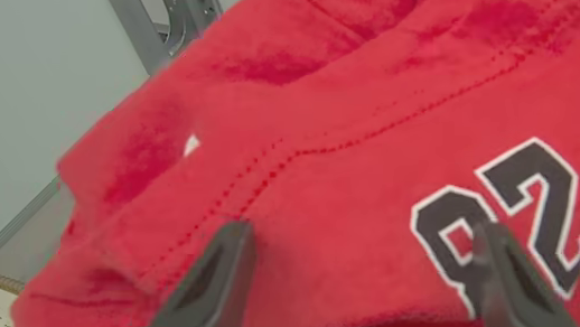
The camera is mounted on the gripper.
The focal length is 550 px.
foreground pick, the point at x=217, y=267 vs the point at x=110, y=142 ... The point at x=217, y=267
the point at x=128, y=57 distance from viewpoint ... 820 mm
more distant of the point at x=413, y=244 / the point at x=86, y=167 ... The point at x=86, y=167
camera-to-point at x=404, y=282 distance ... 96 mm
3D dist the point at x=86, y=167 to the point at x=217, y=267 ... 76 mm
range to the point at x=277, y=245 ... 107 mm
